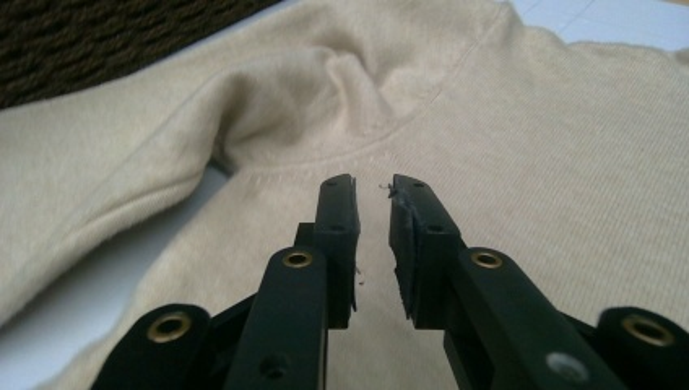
<question>what is distance of point (550, 283) to the camera</question>
<answer>128 mm</answer>
<question>For this image, determine the depth of point (309, 119).</question>
<answer>196 mm</answer>
<question>From point (335, 359), how far is point (85, 234)?</question>
<answer>124 mm</answer>
<question>Determine the distance from point (147, 59) to point (69, 108).</question>
<answer>58 mm</answer>
<question>Straight-line distance, point (550, 283) to point (163, 23)?</question>
<answer>269 mm</answer>
